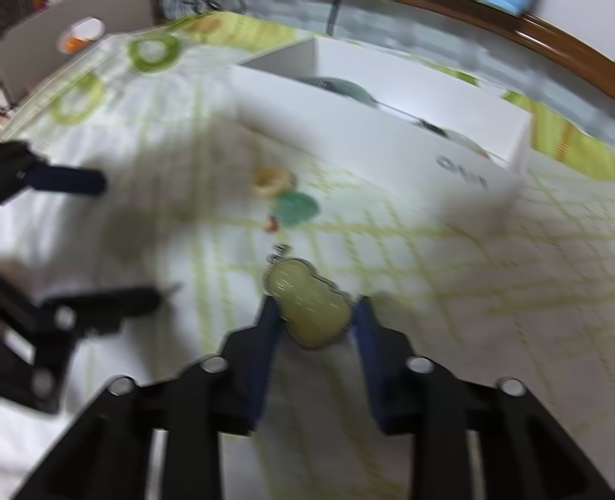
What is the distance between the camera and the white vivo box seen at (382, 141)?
14.8 centimetres
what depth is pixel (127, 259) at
14.3 centimetres
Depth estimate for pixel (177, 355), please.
11.6 centimetres
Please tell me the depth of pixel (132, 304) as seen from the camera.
11.5 centimetres
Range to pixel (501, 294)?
13.1 centimetres
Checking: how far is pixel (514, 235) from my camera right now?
15.2 centimetres
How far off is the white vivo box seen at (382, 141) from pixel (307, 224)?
5.7 centimetres
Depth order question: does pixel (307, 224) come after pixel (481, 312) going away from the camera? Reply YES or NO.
YES
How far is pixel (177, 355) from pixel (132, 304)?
2.8 centimetres
